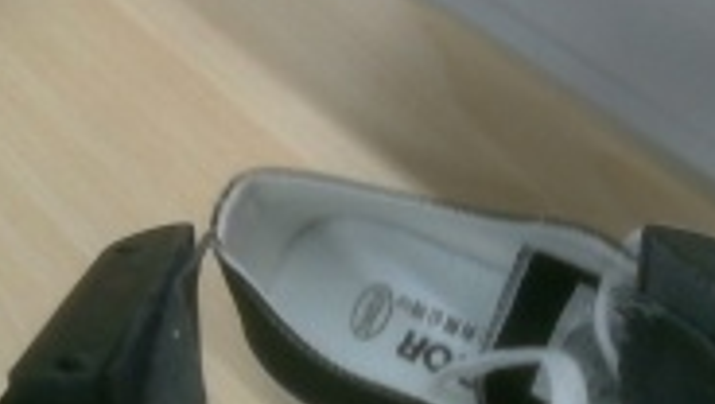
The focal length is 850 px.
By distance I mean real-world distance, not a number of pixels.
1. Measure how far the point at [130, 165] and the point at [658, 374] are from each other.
10.6 in.
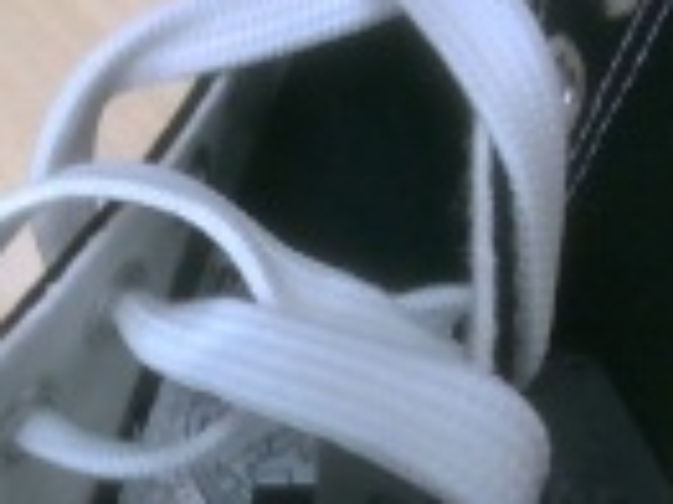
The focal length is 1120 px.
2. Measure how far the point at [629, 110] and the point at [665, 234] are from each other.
0.5 in.
